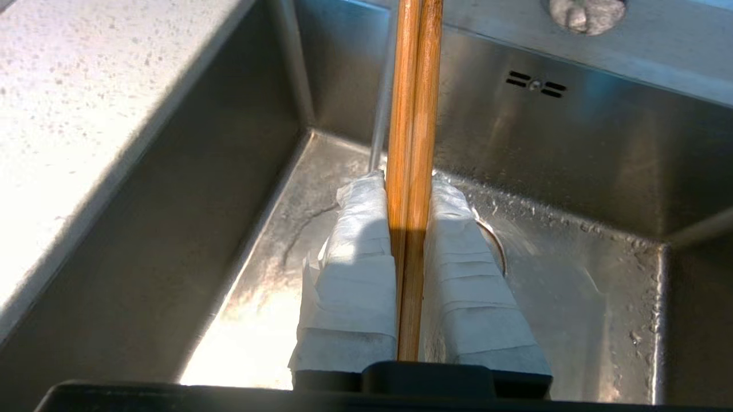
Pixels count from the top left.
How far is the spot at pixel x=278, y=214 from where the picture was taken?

45.2 cm

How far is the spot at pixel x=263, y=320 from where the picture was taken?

40.9 cm

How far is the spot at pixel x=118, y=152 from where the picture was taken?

22.9 cm

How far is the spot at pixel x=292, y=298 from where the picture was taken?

41.9 cm

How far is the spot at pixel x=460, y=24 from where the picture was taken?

29.4 cm

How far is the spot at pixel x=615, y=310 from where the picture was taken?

42.3 cm

